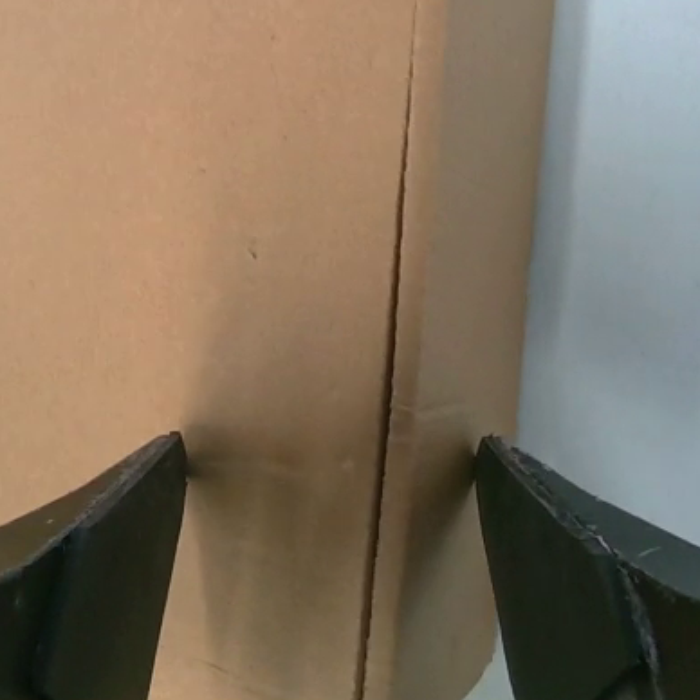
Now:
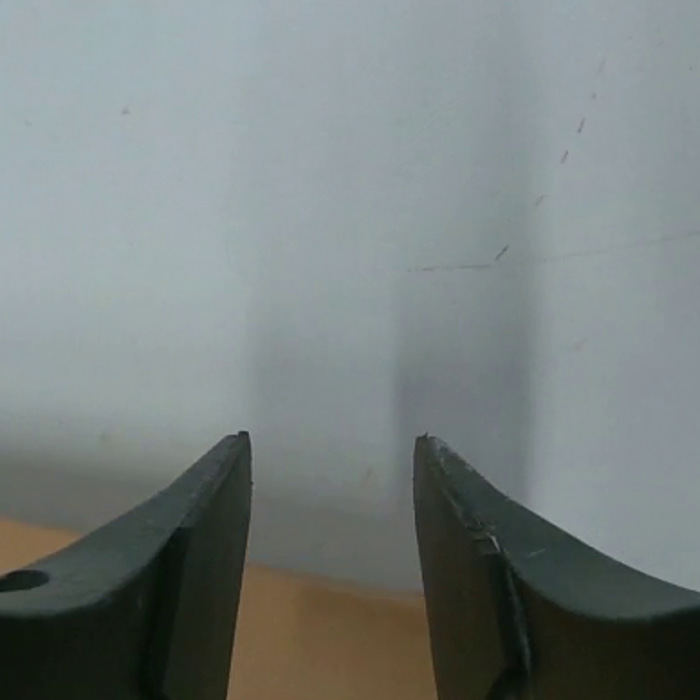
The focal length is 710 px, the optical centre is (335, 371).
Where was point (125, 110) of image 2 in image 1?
out of view
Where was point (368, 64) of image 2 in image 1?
out of view
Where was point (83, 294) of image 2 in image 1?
out of view
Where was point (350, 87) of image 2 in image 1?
out of view
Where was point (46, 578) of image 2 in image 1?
on the gripper
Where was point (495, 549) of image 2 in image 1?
on the gripper
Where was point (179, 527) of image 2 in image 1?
on the gripper
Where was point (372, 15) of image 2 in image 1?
out of view
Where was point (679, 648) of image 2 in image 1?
on the gripper
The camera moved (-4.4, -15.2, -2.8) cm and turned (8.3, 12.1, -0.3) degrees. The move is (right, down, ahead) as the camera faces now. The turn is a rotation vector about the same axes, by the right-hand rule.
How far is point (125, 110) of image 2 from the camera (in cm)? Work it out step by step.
In image 1: out of view, so can't triangulate
Depth by eye ≈ 30.7 cm
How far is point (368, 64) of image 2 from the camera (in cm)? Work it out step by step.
In image 1: out of view, so can't triangulate
Depth by eye ≈ 26.7 cm
